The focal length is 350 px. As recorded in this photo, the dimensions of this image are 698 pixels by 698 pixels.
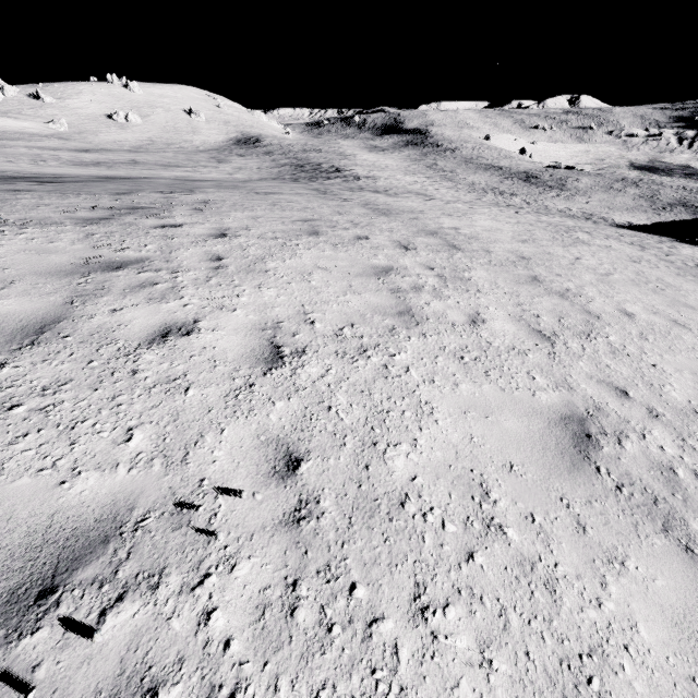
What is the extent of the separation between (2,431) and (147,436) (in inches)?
35.0

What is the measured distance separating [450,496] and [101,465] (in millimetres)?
2374

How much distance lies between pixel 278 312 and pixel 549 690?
3.90 m

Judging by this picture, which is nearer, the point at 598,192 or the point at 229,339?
the point at 229,339

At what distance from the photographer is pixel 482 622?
1.88 metres

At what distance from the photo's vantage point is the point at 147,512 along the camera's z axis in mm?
2059

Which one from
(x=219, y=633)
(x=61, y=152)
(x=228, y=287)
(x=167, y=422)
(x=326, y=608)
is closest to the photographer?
(x=219, y=633)

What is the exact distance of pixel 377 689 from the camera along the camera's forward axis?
5.18ft

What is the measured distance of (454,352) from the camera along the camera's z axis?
4.33 metres

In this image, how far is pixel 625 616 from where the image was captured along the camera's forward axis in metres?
2.04

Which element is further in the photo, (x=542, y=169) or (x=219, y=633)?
(x=542, y=169)

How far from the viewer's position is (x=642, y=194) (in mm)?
51344

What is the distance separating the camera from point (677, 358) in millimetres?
5551

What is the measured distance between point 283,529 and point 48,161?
41017 mm

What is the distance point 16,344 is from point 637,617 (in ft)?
16.4

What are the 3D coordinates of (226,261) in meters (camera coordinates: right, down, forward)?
(-1.94, -1.39, 5.52)

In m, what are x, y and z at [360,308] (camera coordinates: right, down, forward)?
(0.16, -0.58, 4.93)

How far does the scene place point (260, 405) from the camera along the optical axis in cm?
296

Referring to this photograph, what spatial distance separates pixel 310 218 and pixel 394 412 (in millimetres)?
7992

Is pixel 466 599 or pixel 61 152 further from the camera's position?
pixel 61 152

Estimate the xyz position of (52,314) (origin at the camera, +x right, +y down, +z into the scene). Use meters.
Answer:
(-3.00, -0.35, 3.54)

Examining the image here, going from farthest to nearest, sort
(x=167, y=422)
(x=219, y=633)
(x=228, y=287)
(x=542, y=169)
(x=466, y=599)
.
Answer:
(x=542, y=169), (x=228, y=287), (x=167, y=422), (x=466, y=599), (x=219, y=633)

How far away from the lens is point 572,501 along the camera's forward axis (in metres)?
2.70
